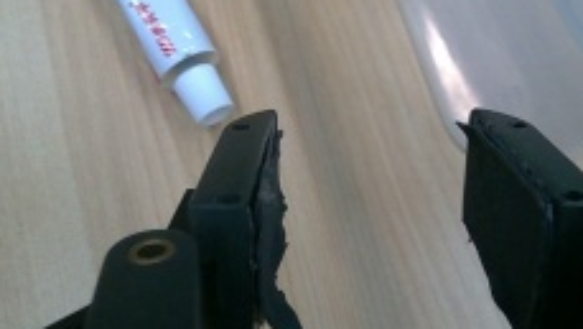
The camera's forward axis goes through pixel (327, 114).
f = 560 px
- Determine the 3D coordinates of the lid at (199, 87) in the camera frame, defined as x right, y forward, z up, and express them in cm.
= (-4.0, 17.6, 0.9)
